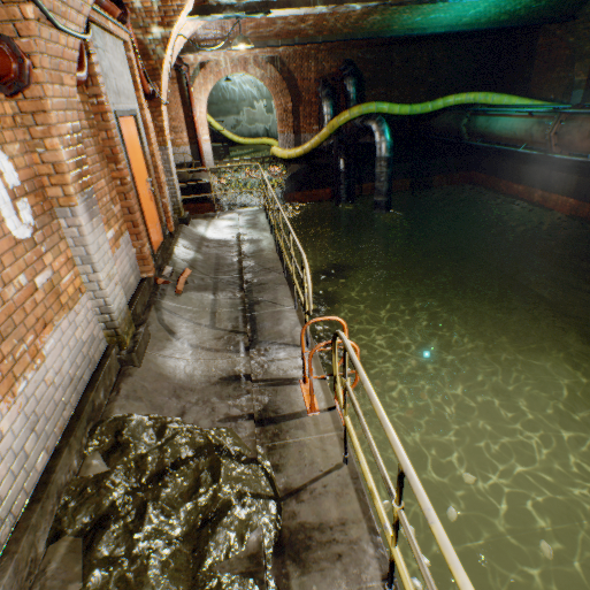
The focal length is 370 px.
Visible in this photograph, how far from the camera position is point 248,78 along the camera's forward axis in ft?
73.1

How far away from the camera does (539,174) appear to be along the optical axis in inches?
516

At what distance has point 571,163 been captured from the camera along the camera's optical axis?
42.3 feet

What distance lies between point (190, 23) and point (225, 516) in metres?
8.48

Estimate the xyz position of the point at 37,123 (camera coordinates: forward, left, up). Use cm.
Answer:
(283, 202, 134)

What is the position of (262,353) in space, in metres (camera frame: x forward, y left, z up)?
(4.72, 0.42, -0.76)

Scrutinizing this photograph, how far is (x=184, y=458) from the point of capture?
2.92 m

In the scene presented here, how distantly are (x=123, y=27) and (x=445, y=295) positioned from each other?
14.4m

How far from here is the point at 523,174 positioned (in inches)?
544

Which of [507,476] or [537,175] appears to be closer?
[507,476]

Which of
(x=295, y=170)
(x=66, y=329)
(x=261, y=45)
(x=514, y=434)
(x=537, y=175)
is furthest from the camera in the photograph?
(x=295, y=170)

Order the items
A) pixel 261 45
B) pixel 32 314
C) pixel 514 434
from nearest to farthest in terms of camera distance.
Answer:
pixel 32 314
pixel 514 434
pixel 261 45

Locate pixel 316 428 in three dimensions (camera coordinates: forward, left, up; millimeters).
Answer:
(3595, -208, -1308)

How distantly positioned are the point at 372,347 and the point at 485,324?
171 inches

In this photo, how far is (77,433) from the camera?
285cm

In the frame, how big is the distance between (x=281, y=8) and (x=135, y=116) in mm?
3429

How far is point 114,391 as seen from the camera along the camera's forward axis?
3562 mm

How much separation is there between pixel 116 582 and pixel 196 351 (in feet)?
8.48

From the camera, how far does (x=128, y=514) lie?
251cm

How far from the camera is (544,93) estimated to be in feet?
50.1

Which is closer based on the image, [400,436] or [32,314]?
[32,314]

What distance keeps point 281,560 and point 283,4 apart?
8347 millimetres

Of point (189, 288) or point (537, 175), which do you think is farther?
point (537, 175)
